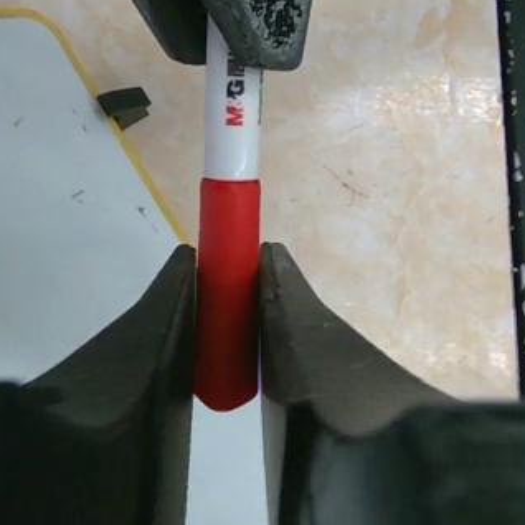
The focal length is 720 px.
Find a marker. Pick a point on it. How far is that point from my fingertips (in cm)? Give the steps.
Where the fingertips would meet: at (229, 261), depth ≈ 14.9 cm
Marker: at (230, 192), depth ≈ 12.4 cm
Ahead = object depth - fingertip depth = 12.4 - 14.9 = -2.5 cm
Right of the fingertips ≈ 0.0 cm
Down from the fingertips ≈ -1.5 cm
Distance = √(ahead² + right² + down²) = √((-2.5)² + 0.0² + (-1.5)²) = 2.9 cm
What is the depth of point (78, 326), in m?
0.304
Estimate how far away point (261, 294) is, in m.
0.125
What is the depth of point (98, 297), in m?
0.320
